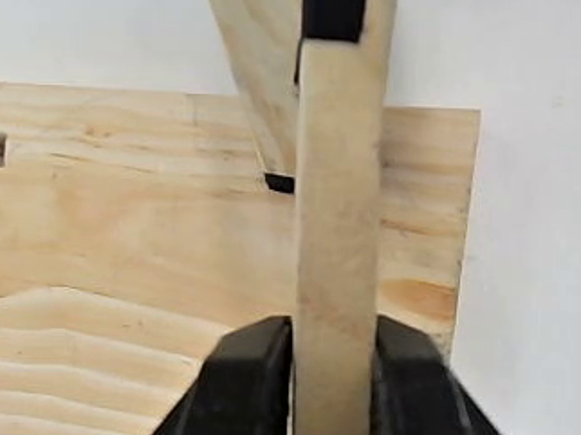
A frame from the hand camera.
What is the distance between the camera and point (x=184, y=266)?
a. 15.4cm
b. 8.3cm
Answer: a.
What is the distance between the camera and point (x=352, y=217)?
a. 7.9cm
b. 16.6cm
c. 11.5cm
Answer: a.
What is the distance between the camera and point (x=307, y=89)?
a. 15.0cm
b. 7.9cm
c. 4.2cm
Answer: b.
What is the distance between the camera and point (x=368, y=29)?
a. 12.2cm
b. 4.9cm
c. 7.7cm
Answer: c.
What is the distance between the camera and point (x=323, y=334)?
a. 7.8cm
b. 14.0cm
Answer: a.
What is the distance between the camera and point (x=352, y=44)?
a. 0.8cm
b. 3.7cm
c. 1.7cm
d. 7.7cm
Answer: d.
